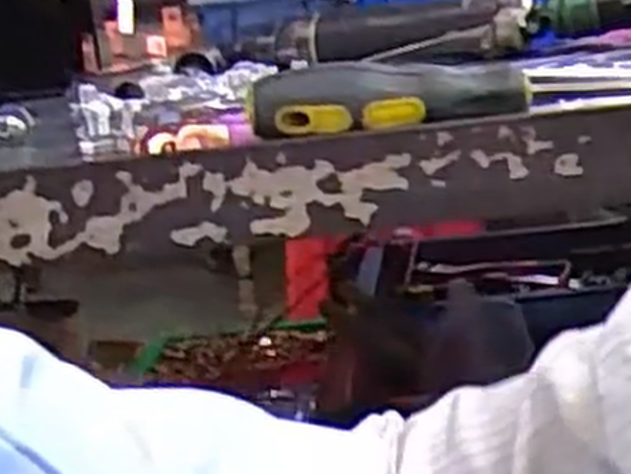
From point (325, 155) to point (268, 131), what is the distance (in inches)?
1.02

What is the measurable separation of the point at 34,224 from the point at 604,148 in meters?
0.22

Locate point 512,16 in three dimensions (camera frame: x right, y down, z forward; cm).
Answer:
(10.1, -11.4, 56.5)

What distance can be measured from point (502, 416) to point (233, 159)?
148 mm

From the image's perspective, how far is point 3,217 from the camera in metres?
0.45

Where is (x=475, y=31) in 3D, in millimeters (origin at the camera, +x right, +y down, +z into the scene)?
(82, -106, 571)

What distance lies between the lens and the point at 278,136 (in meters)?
0.43

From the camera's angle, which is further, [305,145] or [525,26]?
[525,26]

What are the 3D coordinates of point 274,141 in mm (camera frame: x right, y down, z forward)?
(-15, -36, 426)

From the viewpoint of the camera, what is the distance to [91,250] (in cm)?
44.6

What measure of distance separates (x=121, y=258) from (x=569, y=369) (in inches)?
7.82

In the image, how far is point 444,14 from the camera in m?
0.58

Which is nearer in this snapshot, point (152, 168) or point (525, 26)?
point (152, 168)

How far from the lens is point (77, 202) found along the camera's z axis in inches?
17.36

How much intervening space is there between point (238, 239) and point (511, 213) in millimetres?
105

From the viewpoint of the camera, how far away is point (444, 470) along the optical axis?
14.18 inches

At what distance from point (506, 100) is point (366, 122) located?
0.178 ft

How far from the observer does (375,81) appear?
424 millimetres

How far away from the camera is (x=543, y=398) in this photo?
32.3cm

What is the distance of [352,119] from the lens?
42.0 cm
